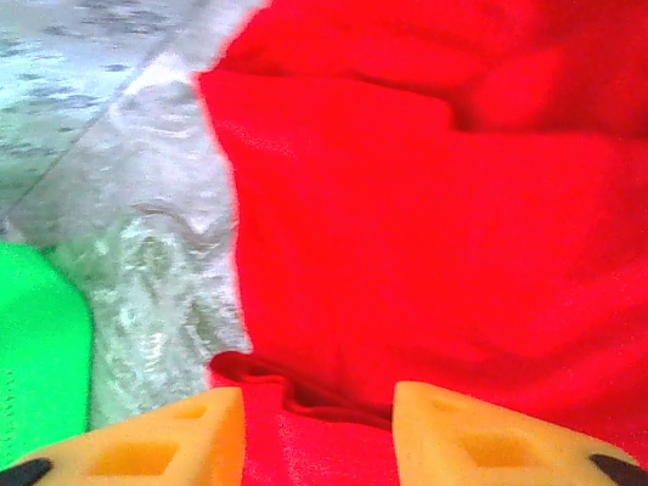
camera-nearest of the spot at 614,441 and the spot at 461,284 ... spot at 614,441
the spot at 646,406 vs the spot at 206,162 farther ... spot at 206,162
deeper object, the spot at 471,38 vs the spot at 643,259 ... spot at 471,38
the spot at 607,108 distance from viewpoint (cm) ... 12.4
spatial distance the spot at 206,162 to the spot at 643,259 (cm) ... 22.0
